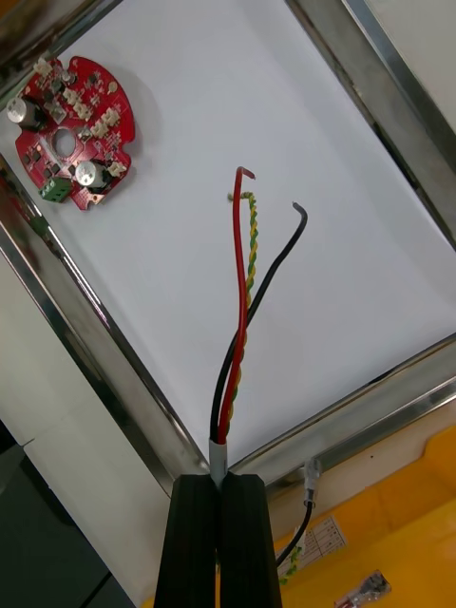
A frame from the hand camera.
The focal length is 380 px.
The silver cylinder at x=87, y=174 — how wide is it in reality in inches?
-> 0.7 inches
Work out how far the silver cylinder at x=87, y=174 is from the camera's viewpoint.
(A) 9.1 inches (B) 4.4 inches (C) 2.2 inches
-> (A)
